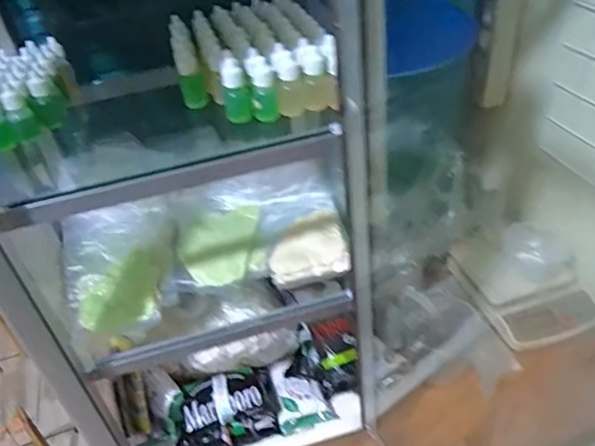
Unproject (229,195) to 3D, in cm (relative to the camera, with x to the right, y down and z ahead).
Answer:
(-8.8, -3.6, 66.9)

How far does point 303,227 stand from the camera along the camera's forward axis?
2.080ft

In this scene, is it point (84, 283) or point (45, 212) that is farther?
point (84, 283)

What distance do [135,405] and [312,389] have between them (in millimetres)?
231

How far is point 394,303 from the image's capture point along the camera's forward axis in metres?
0.764

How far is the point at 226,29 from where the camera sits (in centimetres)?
52.9

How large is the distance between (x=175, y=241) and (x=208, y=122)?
0.521ft

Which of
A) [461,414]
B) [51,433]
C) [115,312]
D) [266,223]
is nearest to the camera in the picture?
[115,312]

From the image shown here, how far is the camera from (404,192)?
855mm

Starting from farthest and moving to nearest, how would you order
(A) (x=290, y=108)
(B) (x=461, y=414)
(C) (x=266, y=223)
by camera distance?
(B) (x=461, y=414) → (C) (x=266, y=223) → (A) (x=290, y=108)

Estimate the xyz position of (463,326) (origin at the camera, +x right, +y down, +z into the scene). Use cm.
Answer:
(24.7, 15.4, 78.0)

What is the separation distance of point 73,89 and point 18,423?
4.113 ft

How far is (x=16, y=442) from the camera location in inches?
62.69

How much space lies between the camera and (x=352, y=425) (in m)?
0.683

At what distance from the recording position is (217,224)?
644 millimetres

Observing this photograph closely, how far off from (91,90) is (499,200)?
65.8cm

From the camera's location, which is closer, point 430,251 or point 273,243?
point 273,243

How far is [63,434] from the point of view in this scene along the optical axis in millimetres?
1630

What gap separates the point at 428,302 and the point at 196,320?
33.7cm

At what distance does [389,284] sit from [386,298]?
21 mm

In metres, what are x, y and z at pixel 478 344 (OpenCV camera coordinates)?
(0.263, 0.177, 0.763)

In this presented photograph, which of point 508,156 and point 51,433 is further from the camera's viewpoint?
point 51,433

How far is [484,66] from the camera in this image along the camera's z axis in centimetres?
82.8
